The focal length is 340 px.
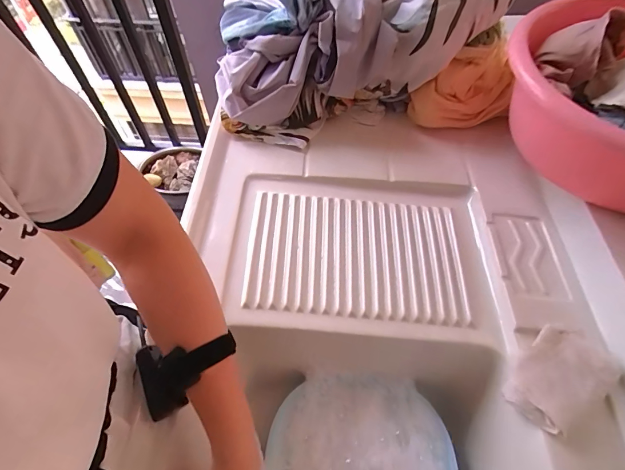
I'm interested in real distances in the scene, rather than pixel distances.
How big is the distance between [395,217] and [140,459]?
1.414 feet

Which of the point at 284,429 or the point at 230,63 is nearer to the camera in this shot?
the point at 284,429

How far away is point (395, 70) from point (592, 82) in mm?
267

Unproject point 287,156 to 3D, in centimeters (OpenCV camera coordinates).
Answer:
(-4.2, -13.1, 56.6)

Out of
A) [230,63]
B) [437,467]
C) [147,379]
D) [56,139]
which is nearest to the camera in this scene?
[56,139]

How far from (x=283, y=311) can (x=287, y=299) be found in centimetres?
1.5

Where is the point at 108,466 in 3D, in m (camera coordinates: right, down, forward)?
(-0.171, 0.195, 0.279)

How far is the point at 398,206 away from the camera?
52.6cm

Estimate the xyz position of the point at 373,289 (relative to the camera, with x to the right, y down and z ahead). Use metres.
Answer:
(0.080, 0.072, 0.452)

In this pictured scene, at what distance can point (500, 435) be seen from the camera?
1.385 ft

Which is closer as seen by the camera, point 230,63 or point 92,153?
point 92,153

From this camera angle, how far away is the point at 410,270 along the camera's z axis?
47.7 cm

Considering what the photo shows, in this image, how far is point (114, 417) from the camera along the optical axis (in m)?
0.30

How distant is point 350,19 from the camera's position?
492 millimetres

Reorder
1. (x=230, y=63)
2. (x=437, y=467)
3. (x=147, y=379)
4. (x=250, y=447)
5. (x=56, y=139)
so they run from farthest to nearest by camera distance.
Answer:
1. (x=230, y=63)
2. (x=437, y=467)
3. (x=147, y=379)
4. (x=250, y=447)
5. (x=56, y=139)

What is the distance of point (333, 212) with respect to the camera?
518 mm

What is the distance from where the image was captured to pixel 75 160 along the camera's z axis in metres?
0.21

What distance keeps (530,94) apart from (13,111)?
1.616 ft

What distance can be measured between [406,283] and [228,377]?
265mm

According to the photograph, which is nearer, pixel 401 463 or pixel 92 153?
pixel 92 153

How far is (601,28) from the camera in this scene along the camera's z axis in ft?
1.41

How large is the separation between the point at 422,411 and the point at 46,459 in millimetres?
415

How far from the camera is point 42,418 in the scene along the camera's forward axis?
0.607 feet
